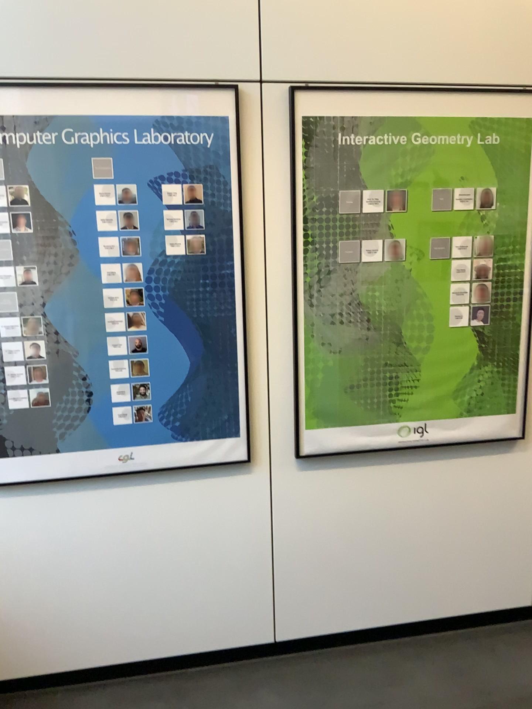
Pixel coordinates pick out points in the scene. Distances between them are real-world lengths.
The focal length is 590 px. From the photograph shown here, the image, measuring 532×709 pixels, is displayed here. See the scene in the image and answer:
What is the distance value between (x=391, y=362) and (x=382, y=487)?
0.50 m

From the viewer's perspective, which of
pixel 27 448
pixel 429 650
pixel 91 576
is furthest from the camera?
pixel 429 650

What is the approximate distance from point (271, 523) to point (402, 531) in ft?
1.75

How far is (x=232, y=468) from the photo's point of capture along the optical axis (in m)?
2.18

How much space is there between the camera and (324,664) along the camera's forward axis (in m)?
2.31

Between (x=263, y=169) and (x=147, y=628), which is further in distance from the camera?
(x=147, y=628)

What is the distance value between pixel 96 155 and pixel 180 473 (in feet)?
3.70

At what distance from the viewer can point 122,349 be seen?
1997 mm

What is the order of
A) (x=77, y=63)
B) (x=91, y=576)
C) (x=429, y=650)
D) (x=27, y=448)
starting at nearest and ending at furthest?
(x=77, y=63) → (x=27, y=448) → (x=91, y=576) → (x=429, y=650)

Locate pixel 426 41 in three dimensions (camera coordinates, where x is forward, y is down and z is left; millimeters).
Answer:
(2016, -1042, -552)

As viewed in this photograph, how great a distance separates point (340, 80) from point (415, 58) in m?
0.28

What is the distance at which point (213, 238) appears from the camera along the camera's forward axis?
78.4 inches

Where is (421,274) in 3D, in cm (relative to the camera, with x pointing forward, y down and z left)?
(213, -26, -56)

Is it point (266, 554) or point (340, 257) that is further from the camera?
point (266, 554)

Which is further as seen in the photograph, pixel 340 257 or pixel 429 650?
pixel 429 650

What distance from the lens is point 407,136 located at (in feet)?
6.68

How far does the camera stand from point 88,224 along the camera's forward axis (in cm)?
191

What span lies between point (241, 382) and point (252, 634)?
103 centimetres

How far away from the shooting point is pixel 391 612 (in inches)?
95.1

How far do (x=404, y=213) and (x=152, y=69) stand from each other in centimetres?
97

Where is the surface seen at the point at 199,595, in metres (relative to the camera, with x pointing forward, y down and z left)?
(2.25, 0.95, 0.25)

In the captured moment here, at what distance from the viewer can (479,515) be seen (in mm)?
2396

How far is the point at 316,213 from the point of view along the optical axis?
2.03 metres
